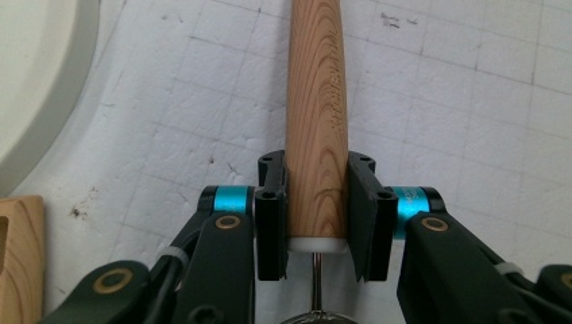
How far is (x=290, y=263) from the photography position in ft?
0.339

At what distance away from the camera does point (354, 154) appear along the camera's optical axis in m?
0.089

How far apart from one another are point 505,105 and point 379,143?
56mm

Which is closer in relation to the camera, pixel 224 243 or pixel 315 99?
pixel 224 243

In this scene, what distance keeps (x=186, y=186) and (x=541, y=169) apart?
0.457 ft

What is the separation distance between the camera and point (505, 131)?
11.8cm

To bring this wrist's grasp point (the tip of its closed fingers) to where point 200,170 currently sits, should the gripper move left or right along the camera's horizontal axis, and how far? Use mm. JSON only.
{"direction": "left", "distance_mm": 42}

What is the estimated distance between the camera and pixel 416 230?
6.6 centimetres

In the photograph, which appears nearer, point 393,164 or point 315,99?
point 315,99

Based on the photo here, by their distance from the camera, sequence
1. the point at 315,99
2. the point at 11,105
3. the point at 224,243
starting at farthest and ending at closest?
the point at 11,105, the point at 315,99, the point at 224,243

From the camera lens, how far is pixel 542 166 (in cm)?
11.6

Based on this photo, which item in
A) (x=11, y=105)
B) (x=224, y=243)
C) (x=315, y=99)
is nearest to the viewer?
(x=224, y=243)

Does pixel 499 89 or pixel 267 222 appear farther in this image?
pixel 499 89

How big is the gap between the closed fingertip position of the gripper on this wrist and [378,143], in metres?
0.030

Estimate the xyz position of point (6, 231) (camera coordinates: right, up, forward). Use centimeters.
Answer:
(-9.4, -2.3, 9.7)

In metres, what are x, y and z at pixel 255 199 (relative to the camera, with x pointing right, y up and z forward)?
(-0.007, -0.009, 0.068)

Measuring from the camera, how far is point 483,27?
126mm

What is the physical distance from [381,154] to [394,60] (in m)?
0.041

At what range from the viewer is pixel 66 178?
4.30 inches

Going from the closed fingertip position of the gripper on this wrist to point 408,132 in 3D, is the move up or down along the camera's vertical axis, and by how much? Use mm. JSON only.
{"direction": "up", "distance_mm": 19}

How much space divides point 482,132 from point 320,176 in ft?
0.272

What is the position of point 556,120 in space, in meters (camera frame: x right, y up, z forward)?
(0.111, 0.017, 0.119)

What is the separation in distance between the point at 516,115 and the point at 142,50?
15.6 centimetres

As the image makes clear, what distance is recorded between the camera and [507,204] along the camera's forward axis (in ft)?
0.369

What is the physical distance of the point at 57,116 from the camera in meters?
0.109

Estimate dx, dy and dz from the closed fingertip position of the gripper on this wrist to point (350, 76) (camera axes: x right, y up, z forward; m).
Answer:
(0.017, 0.042, 0.007)

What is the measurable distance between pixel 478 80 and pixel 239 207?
0.113 m
